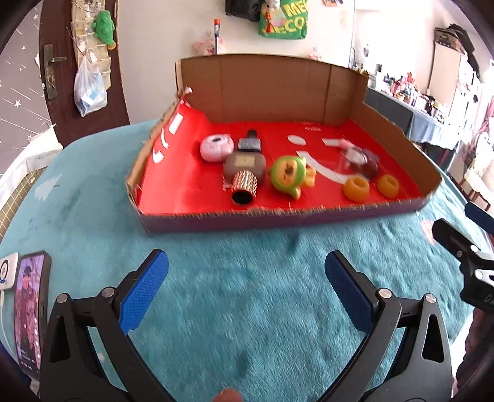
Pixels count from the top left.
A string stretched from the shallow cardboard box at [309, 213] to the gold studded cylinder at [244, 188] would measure 67 millimetres.
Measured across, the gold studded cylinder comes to 26 millimetres.
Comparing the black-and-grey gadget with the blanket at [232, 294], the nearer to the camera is the blanket.
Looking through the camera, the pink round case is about 238 millimetres away.
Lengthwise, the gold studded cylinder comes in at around 37 millimetres.
